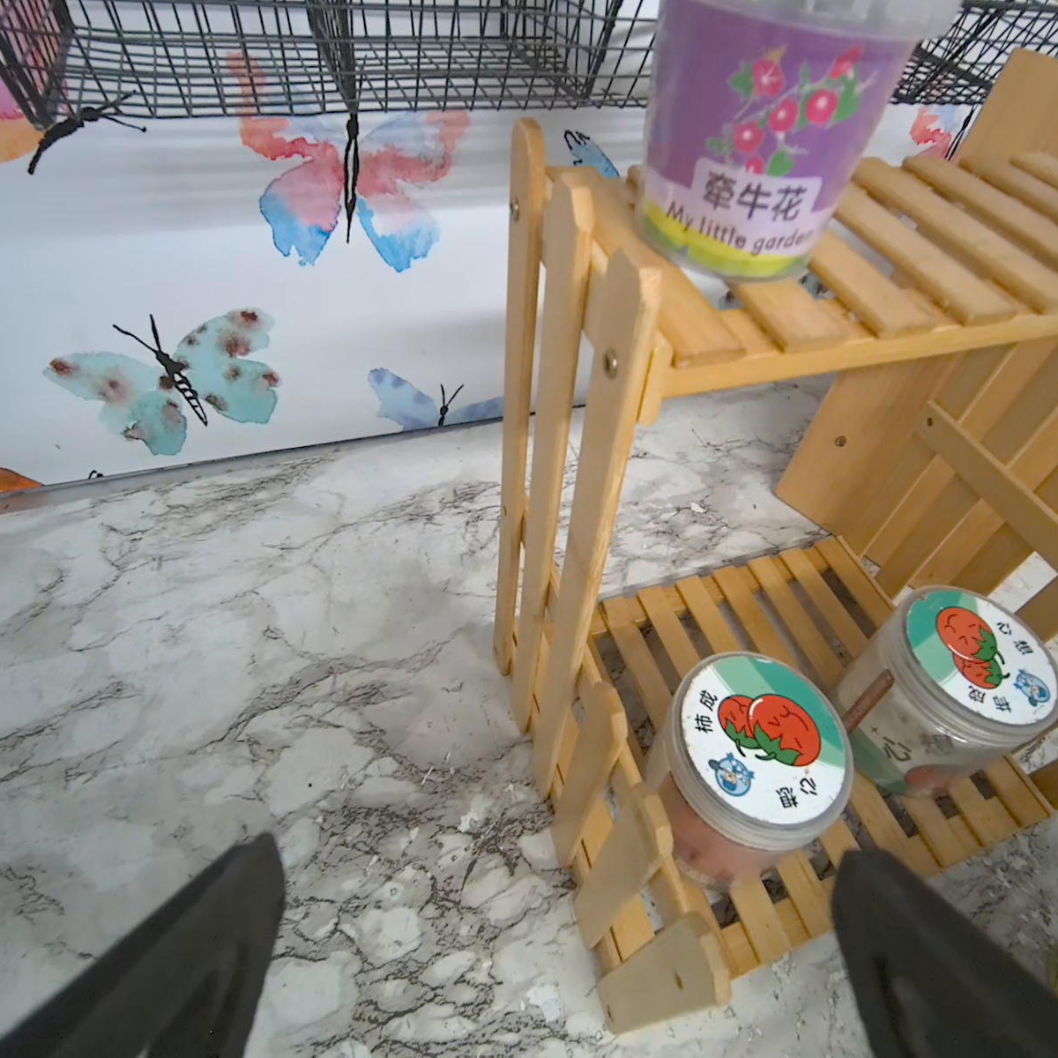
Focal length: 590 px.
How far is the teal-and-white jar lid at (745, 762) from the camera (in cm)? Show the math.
Real size ≈ 8.3 cm
Endpoints: (695, 812), (818, 690)
Apparent size = √((818 − 695)² + (812 − 690)²) = 173 px
Distance from the camera = focal length × real size / apparent size = 590 × 8.3 / 173 = 28.3 cm
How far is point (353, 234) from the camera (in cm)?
42.2
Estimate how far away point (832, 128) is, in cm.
13.5
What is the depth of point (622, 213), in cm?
18.3
